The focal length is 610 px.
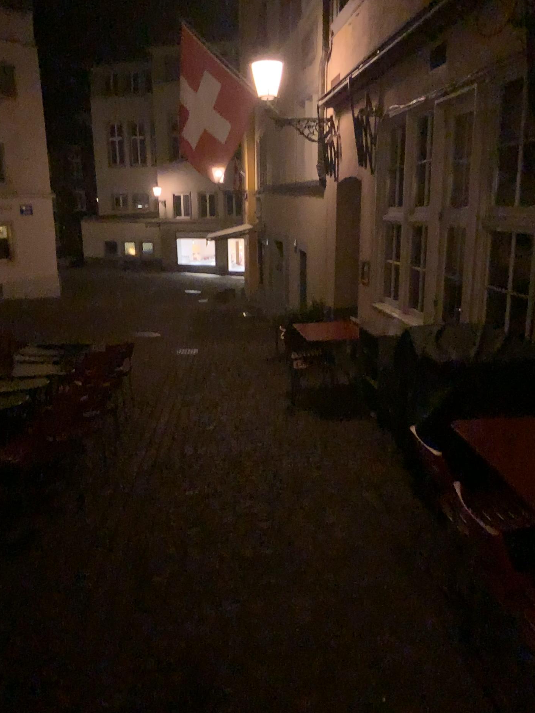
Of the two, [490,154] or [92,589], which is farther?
[490,154]

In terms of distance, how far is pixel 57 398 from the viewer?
12.1 ft

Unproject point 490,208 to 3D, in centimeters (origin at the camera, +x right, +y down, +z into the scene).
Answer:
(170, -113, 466)

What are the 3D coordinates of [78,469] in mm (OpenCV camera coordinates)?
(-1383, 824, 4446)

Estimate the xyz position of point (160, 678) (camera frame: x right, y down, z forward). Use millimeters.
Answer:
(-396, 1197, 2271)

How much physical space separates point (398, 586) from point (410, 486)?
4.16ft

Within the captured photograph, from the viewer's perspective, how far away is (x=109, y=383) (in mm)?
4592

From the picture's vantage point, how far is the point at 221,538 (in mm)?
3402

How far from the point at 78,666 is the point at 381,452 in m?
2.96

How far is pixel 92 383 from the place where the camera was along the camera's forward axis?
14.9 ft

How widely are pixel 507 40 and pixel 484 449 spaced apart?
3.16m

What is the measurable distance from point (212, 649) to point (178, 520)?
1266 mm

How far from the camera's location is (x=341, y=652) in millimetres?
2393

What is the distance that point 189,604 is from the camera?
2776 mm

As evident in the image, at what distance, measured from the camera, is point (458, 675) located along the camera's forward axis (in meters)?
2.24

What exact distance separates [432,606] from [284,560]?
78cm

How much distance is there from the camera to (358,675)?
2263mm

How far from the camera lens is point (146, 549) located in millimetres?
3316

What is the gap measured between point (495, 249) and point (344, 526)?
249 cm
